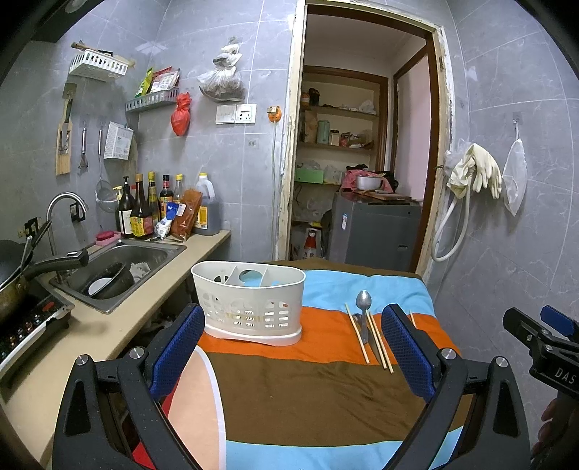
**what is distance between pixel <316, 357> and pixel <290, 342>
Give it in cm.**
5.3

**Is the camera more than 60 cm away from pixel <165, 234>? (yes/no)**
Yes.

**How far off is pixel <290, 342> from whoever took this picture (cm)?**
36.4

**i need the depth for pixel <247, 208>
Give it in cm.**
91.8

